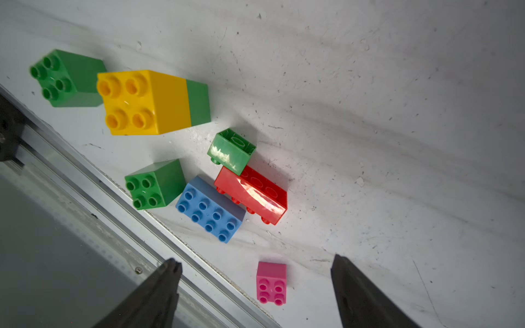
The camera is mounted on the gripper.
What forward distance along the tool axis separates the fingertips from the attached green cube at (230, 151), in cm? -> 7.1
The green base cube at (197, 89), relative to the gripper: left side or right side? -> left
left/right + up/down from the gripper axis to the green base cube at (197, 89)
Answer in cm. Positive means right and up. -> (-4.8, 7.2)
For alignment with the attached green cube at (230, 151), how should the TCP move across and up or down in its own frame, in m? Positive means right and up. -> (-0.021, 0.032)
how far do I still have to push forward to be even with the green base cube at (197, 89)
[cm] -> 9.4
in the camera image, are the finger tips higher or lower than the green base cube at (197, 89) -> lower
